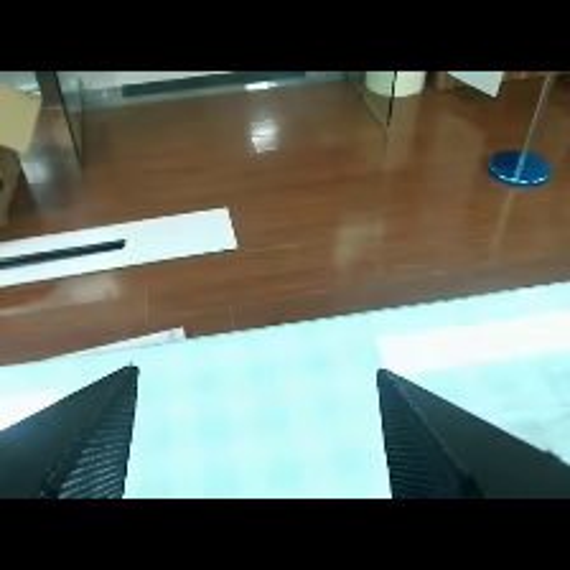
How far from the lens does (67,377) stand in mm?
845

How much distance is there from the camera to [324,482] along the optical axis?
2.386ft

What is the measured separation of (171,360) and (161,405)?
0.076 meters

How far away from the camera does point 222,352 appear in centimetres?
86.9

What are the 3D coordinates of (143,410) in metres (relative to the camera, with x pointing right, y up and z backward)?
(-0.160, -0.153, -0.804)

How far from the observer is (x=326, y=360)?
0.854 m

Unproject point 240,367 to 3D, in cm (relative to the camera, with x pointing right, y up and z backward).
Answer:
(-3.5, -10.2, -85.0)

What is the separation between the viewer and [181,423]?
0.789 m

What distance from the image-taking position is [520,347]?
0.858 m

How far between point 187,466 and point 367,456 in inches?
8.71

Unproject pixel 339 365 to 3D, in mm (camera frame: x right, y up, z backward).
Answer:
(103, -98, -846)

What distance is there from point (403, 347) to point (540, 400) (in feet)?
0.619

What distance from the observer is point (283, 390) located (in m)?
0.821

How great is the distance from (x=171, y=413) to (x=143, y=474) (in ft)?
0.294

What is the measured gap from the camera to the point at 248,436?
2.536 feet

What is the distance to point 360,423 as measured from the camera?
0.781 m

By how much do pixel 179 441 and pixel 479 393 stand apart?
397mm

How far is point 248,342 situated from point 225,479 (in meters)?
0.214
